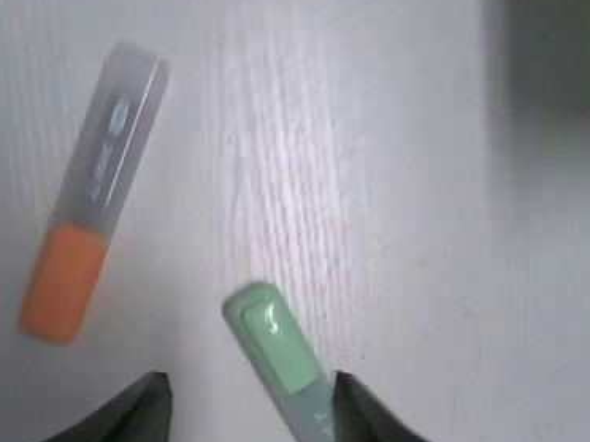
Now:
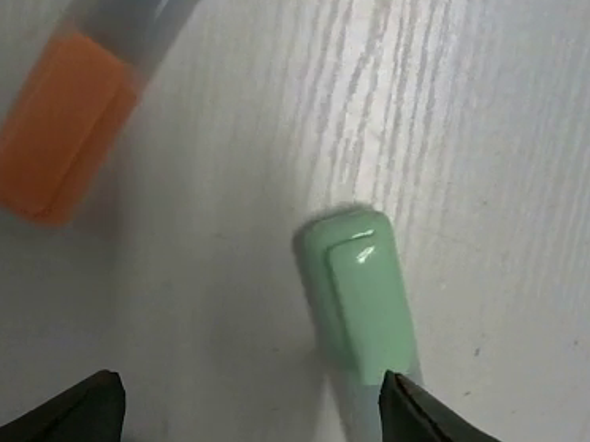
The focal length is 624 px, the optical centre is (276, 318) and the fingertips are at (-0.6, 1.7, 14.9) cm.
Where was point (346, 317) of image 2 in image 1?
[266, 352]
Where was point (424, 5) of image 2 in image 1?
[262, 157]
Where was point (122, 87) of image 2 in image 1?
[96, 250]
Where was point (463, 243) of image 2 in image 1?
[330, 289]
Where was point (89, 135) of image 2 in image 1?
[82, 281]
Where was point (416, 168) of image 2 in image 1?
[286, 251]
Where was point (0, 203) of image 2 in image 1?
[34, 337]
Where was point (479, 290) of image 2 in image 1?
[349, 316]
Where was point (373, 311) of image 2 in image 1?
[283, 344]
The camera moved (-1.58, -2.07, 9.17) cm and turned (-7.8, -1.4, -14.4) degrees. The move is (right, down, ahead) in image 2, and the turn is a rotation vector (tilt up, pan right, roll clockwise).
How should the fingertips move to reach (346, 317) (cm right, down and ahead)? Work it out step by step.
Match in image 1: (266, 352)
Lens distortion: small
Corrected for the turn = (266, 352) rotated by (7.8, 1.4, 14.4) degrees = (284, 266)
Disparity in x = 284 - 346 = -62 px
Pixels from centre = 284 - 276 = 8 px
Depth = (focal length × move right - pixels from centre × move ahead) / disparity = (624 × (-1.58) - 8 × 9.17) / (-62) = (-985.92 - 73.36) / (-62) = -1059.28 / (-62) = 17.1 cm
Right of the camera = (x - centre x) × depth / focal length = (346 - 276) × 17.1 / 624 = 1.9 cm
Down from the camera = (y - centre y) × depth / focal length = (317 - 318) × 17.1 / 624 = 0.0 cm
From the fingertips = (right, down, depth) - fingertips = (1.9, 0.0, 17.1) - (-0.6, 1.7, 14.9) = (2.5, -1.7, 2.2) cm
If I closed now, would that point be between the fingertips? no
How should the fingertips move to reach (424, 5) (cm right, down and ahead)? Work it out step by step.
Match in image 1: (262, 157)
Lens distortion: small
Corrected for the turn = (262, 157) rotated by (7.8, 1.4, 14.4) degrees = (330, 67)
Disparity in x = 330 - 424 = -94 px
Pixels from centre = 330 - 276 = 54 px
Depth = (focal length × move right - pixels from centre × move ahead) / disparity = (624 × (-1.58) - 54 × 9.17) / (-94) = (-985.92 - 495.18) / (-94) = -1481.1 / (-94) = 15.8 cm
Right of the camera = (x - centre x) × depth / focal length = (424 - 276) × 15.8 / 624 = 3.7 cm
Down from the camera = (y - centre y) × depth / focal length = (5 - 318) × 15.8 / 624 = -7.9 cm
From the fingertips = (right, down, depth) - fingertips = (3.7, -7.9, 15.8) - (-0.6, 1.7, 14.9) = (4.3, -9.6, 0.9) cm
If I closed now, would that point be between the fingertips? no
